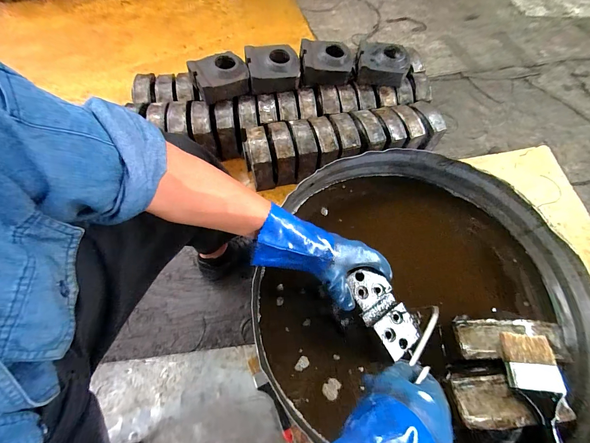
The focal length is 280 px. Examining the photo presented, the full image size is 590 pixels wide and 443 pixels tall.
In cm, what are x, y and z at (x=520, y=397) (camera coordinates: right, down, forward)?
(32.4, 25.2, 39.6)

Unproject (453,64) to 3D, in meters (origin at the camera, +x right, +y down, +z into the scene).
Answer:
(0.852, -0.847, 1.485)

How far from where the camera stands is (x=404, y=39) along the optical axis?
1578mm

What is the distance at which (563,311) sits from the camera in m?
0.505

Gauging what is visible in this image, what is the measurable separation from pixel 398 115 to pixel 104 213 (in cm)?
98.5

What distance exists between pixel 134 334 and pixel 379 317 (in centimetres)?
70.4

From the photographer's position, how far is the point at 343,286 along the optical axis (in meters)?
0.433

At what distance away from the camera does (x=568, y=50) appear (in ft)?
5.219

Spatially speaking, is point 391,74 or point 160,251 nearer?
point 160,251

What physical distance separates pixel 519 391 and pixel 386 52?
1.081 metres

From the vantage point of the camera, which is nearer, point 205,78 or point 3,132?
point 3,132

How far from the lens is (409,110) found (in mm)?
1032

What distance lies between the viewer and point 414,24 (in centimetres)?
165.3

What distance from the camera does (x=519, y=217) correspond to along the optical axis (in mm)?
572

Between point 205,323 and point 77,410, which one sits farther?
point 205,323

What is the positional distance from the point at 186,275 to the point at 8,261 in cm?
67.9

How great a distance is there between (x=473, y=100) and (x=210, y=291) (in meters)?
1.454

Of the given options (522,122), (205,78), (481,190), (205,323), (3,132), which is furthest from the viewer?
(522,122)

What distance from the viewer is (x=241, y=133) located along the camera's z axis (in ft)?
3.331

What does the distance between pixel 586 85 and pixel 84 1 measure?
2.896 m

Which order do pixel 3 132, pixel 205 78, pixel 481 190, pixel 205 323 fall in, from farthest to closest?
pixel 205 78, pixel 205 323, pixel 481 190, pixel 3 132

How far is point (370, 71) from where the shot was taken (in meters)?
1.018

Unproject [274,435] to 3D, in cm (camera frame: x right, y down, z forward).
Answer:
(-5.0, 52.4, 67.6)
